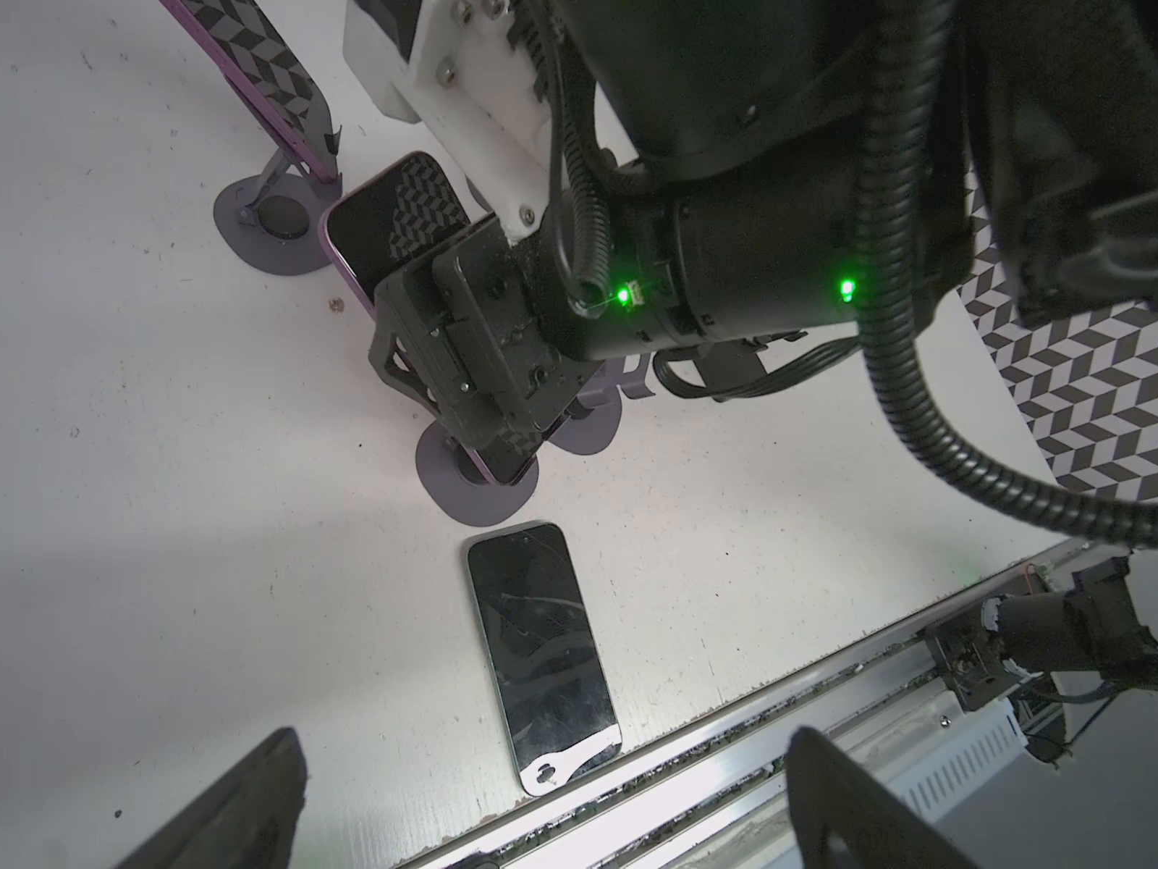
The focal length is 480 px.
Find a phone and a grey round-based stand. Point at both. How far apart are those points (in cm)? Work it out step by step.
Phone: pixel (543, 649), depth ≈ 31.3 cm
Grey round-based stand: pixel (475, 502), depth ≈ 33.5 cm
Gap in the image plane ≈ 9.8 cm
Depth gap = 33.5 - 31.3 = 2.2 cm
Distance = √(gap in the image plane² + depth gap²) = √(9.8² + 2.2²) = 10.0 cm
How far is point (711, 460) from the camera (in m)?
0.414
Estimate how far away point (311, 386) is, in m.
0.323
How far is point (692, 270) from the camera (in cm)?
12.1
